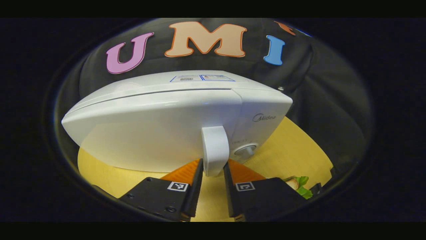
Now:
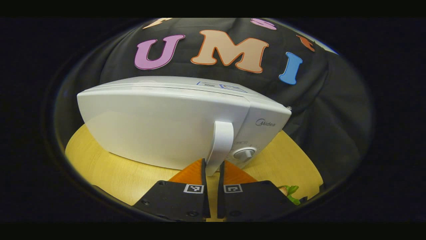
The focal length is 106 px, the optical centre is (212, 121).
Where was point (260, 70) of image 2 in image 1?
[242, 54]
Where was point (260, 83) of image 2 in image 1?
[245, 66]
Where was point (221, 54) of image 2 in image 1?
[197, 43]
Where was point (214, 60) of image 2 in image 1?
[190, 50]
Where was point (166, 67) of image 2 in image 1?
[140, 66]
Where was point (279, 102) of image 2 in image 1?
[270, 84]
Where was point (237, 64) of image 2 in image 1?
[216, 50]
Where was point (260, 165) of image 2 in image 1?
[263, 154]
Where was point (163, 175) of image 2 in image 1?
hidden
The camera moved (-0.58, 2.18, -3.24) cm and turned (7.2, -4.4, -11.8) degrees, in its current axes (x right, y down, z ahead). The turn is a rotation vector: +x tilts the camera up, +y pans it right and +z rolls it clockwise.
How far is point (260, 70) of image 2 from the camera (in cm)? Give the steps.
Match in image 1: (242, 54)
Lens distortion: too large to triangulate
Depth ≈ 45.0 cm
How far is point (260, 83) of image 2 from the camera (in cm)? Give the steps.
Match in image 1: (245, 66)
Lens distortion: too large to triangulate
Depth ≈ 48.7 cm
